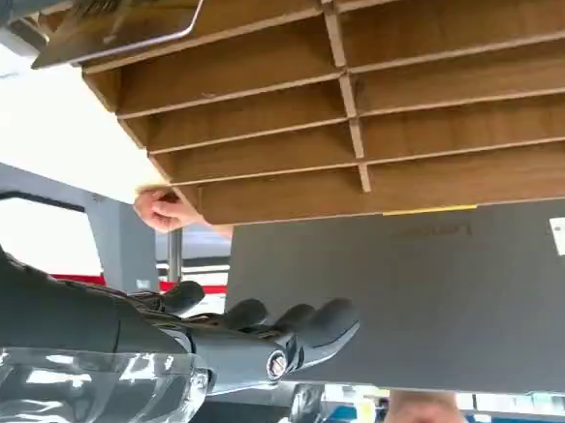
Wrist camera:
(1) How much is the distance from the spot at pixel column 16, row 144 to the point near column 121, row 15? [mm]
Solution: ~407mm.
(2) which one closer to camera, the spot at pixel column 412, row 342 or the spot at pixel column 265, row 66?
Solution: The spot at pixel column 265, row 66.
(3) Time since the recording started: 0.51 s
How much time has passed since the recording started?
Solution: 0.51 s
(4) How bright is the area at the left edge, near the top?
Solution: Very bright, almost washed-out white
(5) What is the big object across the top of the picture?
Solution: It is a wooden box or tray split into compartments by thin dividers.
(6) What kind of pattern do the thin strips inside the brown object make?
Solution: A grid of long rectangular sections
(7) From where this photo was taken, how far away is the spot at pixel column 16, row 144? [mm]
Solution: ~440mm.
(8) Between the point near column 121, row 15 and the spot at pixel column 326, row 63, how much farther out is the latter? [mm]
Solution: ~34mm.
